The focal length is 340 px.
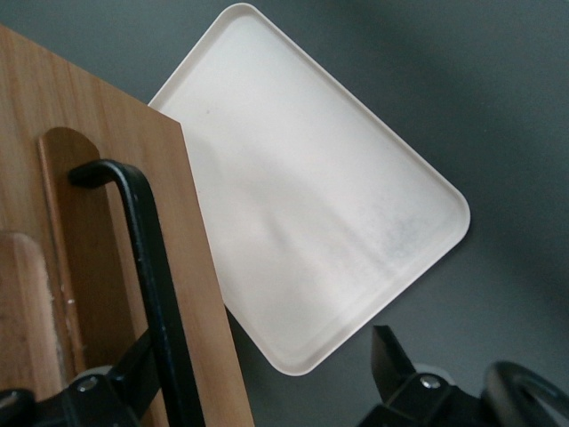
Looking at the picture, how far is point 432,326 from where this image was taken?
0.34 metres

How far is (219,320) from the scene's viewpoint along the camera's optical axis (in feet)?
0.73

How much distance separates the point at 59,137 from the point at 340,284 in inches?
11.42

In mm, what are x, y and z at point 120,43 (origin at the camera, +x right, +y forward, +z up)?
(-238, 479, 241)

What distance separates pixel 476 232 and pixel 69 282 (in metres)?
0.33

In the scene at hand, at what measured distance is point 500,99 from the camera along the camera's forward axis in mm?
326

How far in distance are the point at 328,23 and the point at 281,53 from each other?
0.06m

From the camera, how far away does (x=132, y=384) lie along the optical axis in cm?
11.1

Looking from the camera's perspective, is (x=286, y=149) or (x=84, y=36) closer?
(x=286, y=149)

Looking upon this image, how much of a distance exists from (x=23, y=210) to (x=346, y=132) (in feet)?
1.00

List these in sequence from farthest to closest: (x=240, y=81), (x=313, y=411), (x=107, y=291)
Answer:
(x=240, y=81), (x=313, y=411), (x=107, y=291)

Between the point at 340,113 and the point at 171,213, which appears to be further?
the point at 340,113

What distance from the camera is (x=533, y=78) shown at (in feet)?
1.04

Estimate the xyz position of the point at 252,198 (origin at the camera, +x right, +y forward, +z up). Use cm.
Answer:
(-4.2, 40.6, 1.8)

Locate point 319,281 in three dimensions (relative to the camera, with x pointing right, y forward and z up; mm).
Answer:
(34, 376, -74)

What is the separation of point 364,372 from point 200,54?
0.42m

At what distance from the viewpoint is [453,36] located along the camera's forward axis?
341 millimetres

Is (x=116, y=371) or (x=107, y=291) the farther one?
(x=107, y=291)

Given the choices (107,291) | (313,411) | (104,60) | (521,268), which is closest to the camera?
(107,291)

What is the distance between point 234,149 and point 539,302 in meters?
0.35

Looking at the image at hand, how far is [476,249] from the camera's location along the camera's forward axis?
12.95 inches

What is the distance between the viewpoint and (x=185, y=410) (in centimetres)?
11.6

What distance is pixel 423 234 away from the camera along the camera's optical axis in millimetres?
344
